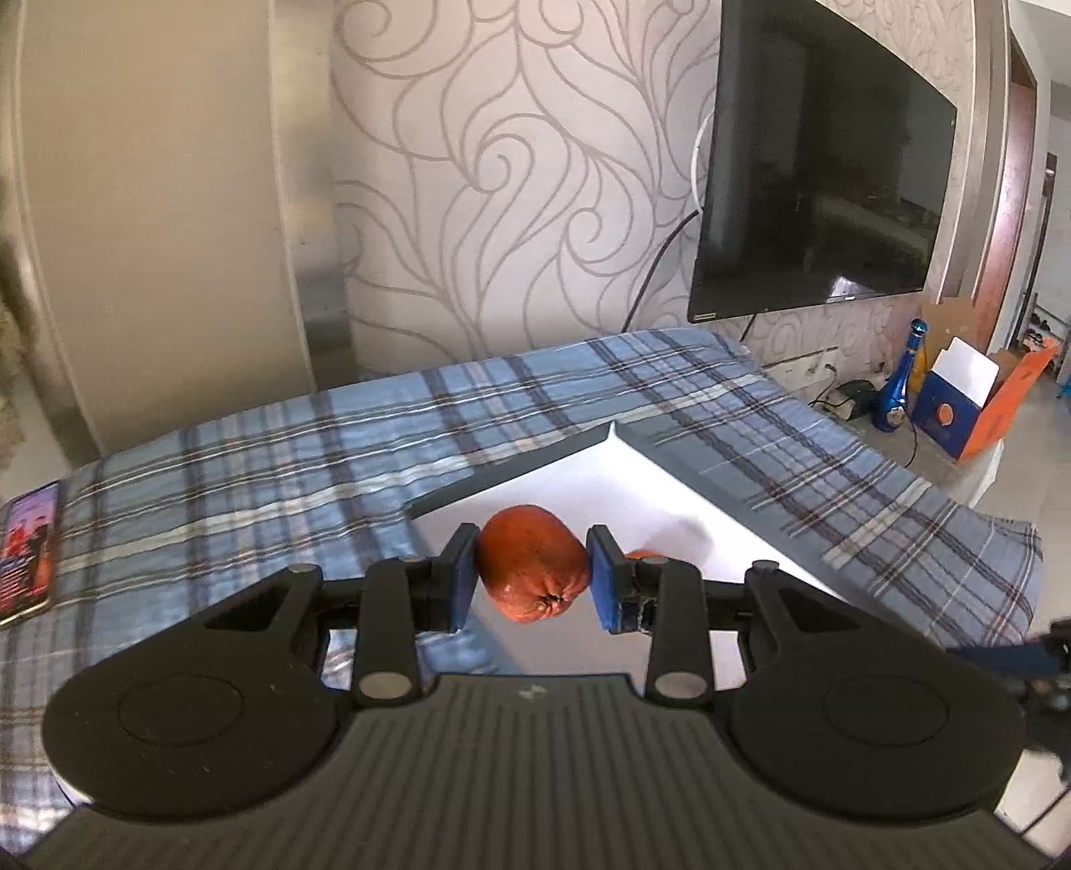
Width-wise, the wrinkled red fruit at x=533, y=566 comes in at 3.4 cm.
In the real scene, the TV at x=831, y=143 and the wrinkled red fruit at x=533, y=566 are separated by 84.7 cm, point to point.
